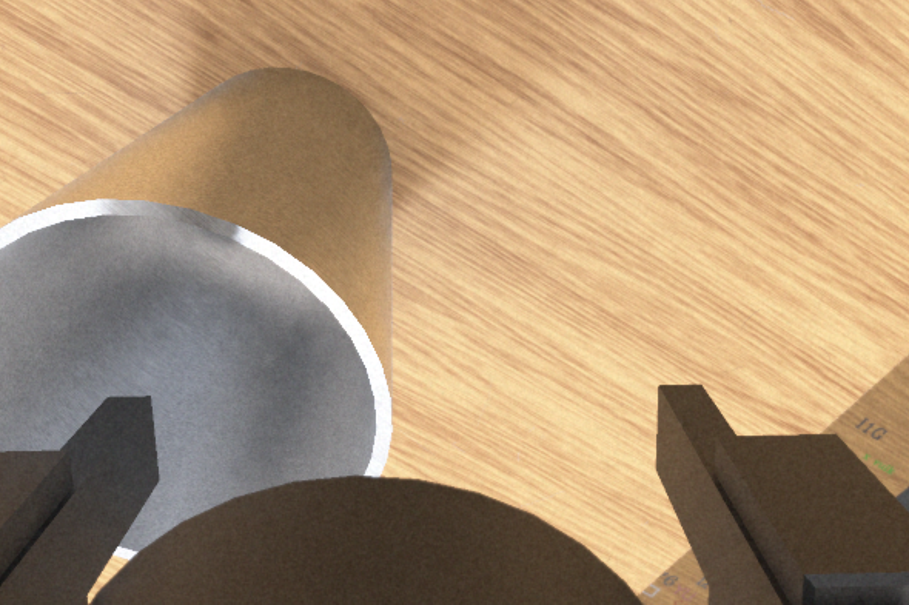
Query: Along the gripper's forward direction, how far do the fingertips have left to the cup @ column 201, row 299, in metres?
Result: 0.087 m
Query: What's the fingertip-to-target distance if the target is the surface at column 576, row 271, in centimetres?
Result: 12.6 cm
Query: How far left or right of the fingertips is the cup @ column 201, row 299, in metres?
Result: Left 0.062 m
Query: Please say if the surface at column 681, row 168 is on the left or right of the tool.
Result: Right
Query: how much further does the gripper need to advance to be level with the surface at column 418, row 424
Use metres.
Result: 0.136 m
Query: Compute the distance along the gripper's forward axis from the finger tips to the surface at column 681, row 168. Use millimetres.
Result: 105 mm
